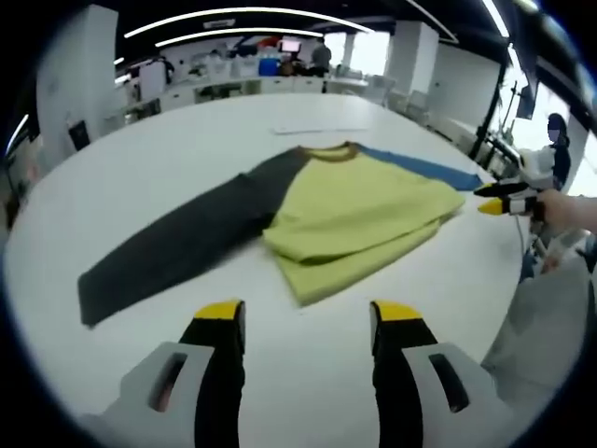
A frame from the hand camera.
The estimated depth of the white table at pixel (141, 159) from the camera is 345 millimeters.
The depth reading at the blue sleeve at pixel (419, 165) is 411 millimeters.
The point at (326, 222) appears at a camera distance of 233 millimeters.
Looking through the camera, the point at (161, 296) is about 150 millimeters away.
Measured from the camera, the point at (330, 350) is 139 millimeters away.
